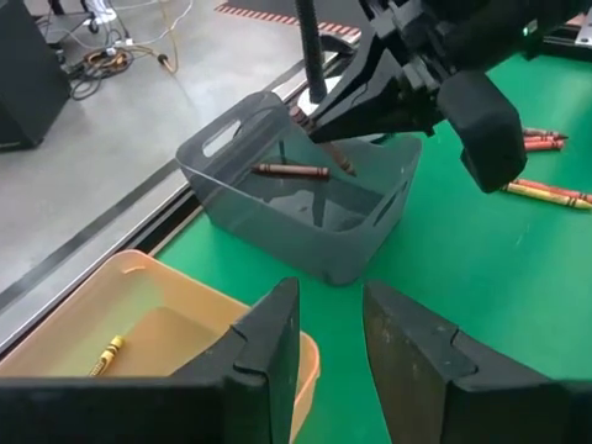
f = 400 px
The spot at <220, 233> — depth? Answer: About 41.0 cm.
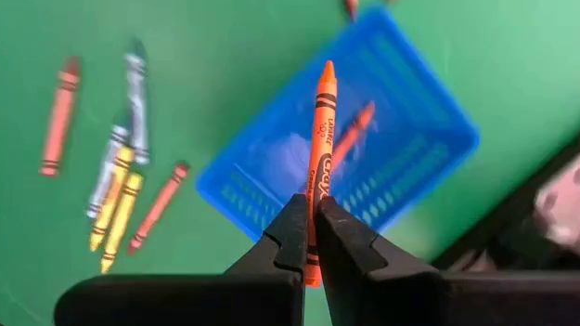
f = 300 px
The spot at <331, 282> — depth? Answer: About 8.5 cm.
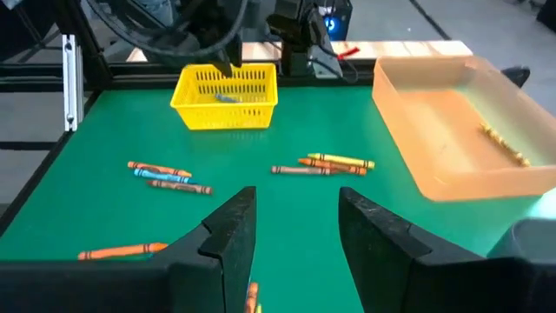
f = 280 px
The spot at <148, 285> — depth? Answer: About 3.4 cm.
